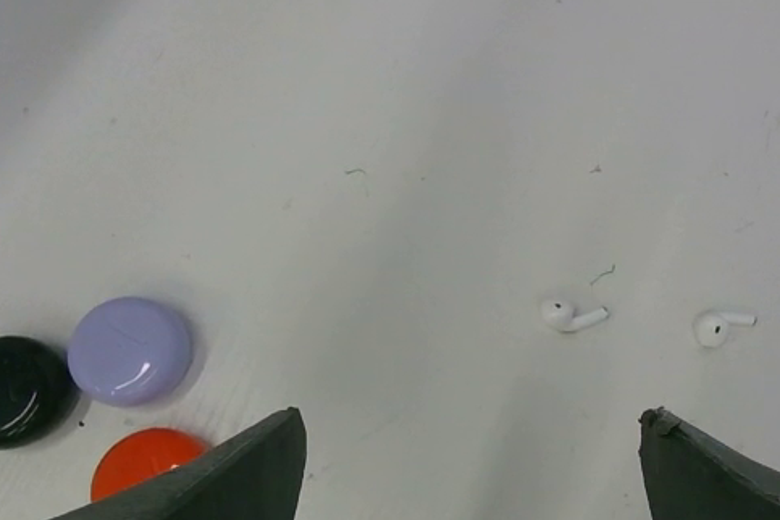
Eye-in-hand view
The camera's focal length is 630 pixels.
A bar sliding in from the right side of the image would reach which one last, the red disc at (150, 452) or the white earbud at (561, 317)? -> the red disc
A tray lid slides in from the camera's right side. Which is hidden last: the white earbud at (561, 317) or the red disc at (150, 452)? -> the red disc
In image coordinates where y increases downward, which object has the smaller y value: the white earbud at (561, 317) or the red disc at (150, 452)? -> the white earbud
